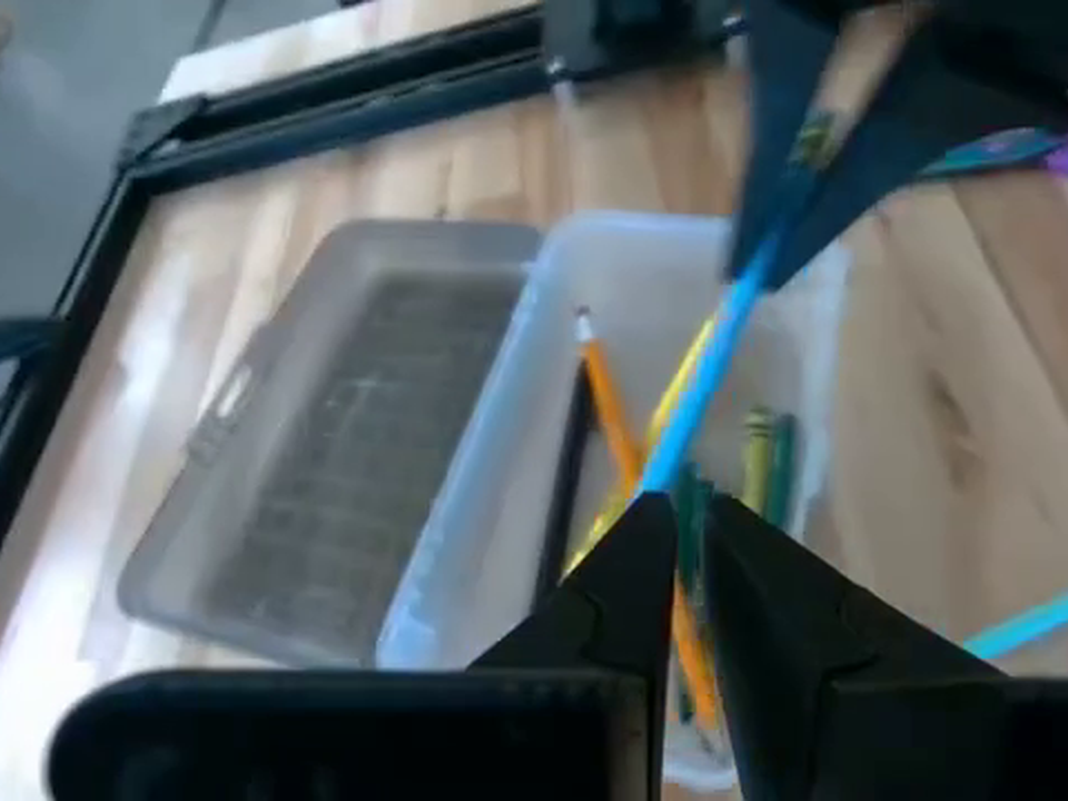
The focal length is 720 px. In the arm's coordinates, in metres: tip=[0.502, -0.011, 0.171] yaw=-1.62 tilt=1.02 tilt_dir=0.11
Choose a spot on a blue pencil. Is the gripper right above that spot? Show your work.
Blue pencil: at (1009, 635)
Spot straight below the gripper: (788, 758)
Error right in the picture ≈ 0.077 m
Error up in the picture ≈ 0.033 m
Picture right, in the arm's axes = (cos(yaw), sin(yaw)) = (cos(-1.62), sin(-1.62)) = (-0.049, -0.999)
Picture up, in the arm's axes = (-sin(yaw), cos(yaw)) = (0.999, -0.049)
Move = error right × picture right + error up × picture up = 0.077 × (-0.049, -0.999) + 0.033 × (0.999, -0.049) = (0.029, -0.079) m
New position = tip + move = (0.502, -0.011) + (0.029, -0.079) = (0.531, -0.090) m
Distance to move = √(0.029² + (-0.079)²) = 0.084 m
Lined up (within 0.02 m)? 0.084 ≥ 0.02, so no
